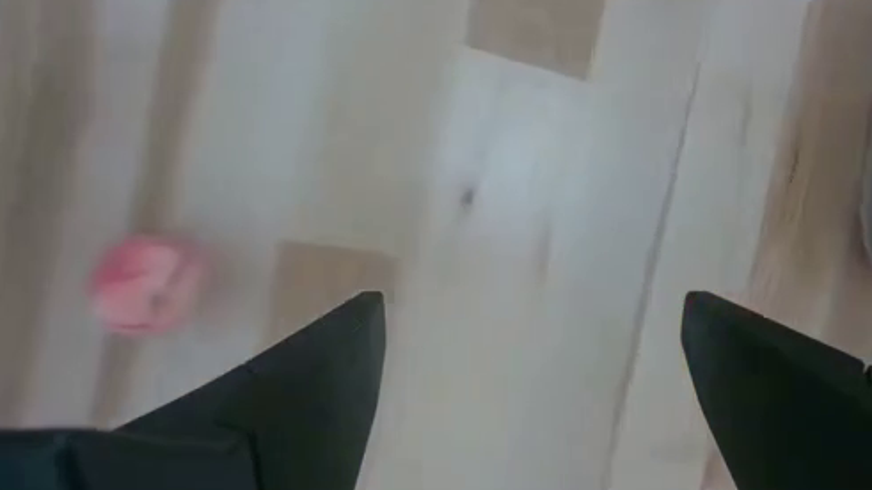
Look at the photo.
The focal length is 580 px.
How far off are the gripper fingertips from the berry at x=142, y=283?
approximately 4.2 inches
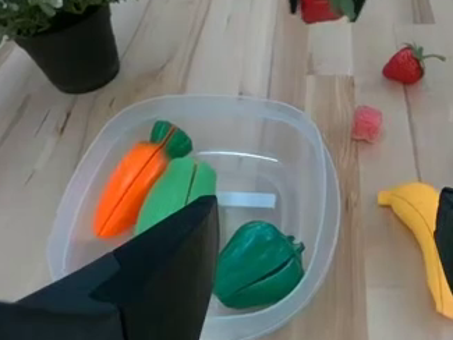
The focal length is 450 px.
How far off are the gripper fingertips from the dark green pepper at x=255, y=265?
approximately 6.2 inches
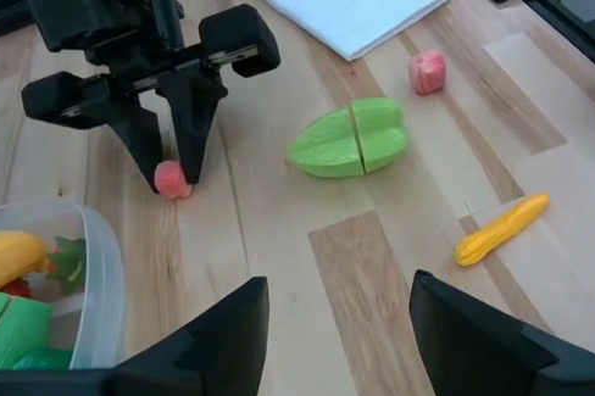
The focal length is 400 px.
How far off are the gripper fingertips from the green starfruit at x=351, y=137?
approximately 6.1 inches
